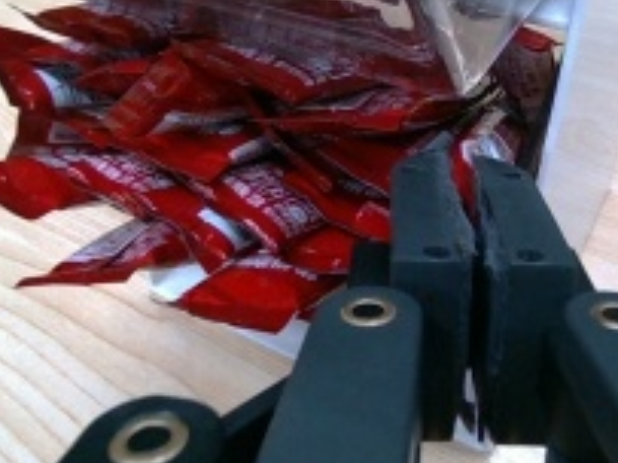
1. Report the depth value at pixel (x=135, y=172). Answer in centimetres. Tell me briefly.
The range from the camera to pixel (x=135, y=172) is 16.2 centimetres.
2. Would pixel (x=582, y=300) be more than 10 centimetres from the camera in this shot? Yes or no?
No
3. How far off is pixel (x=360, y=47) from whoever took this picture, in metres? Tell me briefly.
From where the picture was taken, pixel (x=360, y=47) is about 0.111 metres away.
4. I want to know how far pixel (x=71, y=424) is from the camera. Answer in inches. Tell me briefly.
The z-distance from the camera to pixel (x=71, y=424) is 9.1 inches.
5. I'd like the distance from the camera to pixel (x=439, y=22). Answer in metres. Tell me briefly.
Measured from the camera, pixel (x=439, y=22) is 0.089 metres away.
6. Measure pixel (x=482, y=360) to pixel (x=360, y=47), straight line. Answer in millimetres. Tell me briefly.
The distance separating pixel (x=482, y=360) and pixel (x=360, y=47) is roughly 57 millimetres.
